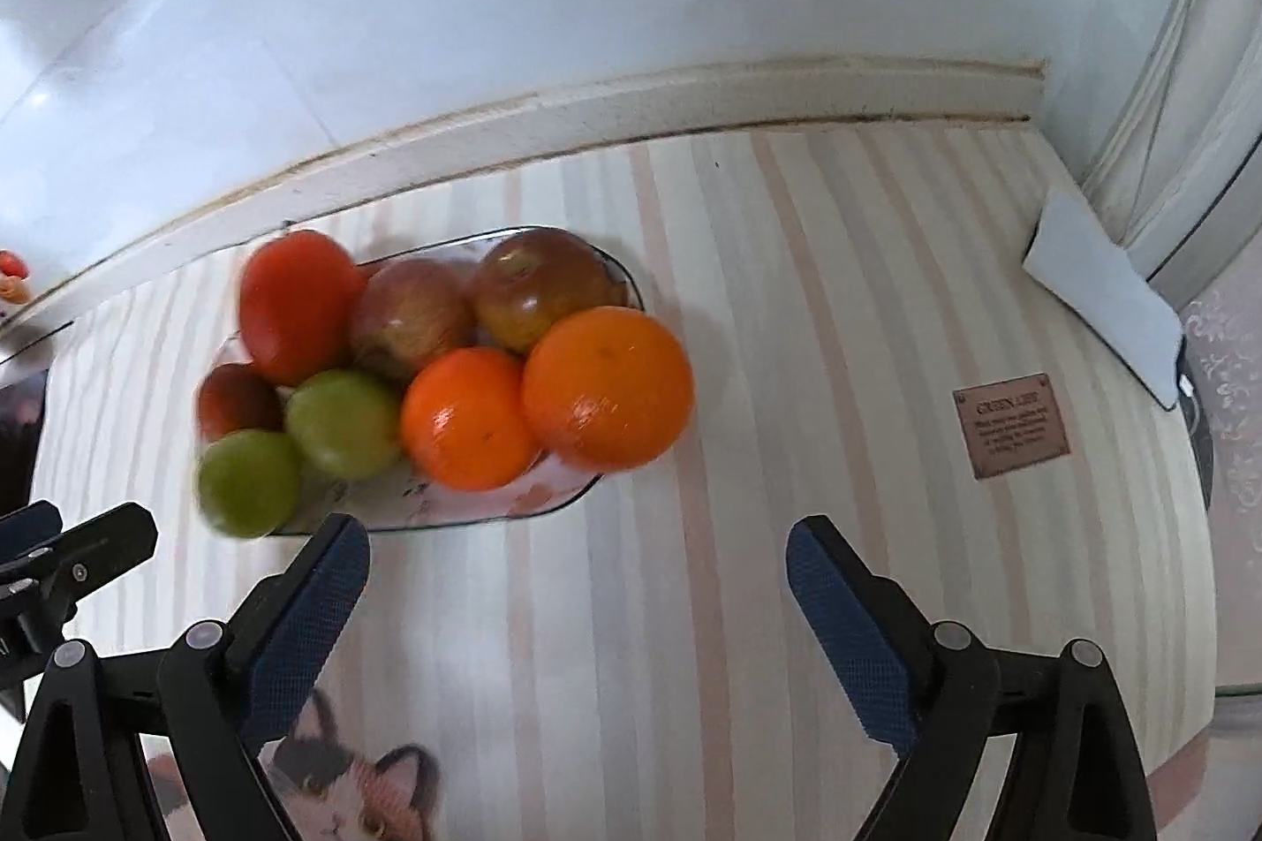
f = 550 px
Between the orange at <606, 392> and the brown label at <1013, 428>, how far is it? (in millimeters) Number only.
225

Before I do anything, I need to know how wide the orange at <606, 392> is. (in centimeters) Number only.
6.4

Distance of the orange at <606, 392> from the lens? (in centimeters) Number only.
19.6

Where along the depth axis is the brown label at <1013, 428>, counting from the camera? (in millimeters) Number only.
221

